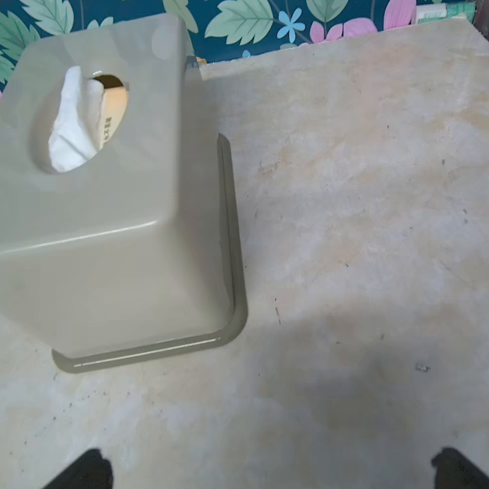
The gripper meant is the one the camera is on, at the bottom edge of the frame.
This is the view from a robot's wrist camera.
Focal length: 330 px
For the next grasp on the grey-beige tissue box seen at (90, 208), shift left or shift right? left
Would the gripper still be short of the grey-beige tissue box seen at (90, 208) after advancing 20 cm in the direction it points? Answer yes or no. no
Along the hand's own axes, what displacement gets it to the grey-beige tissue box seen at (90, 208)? left 7.4 cm, up 5.0 cm and forward 7.7 cm
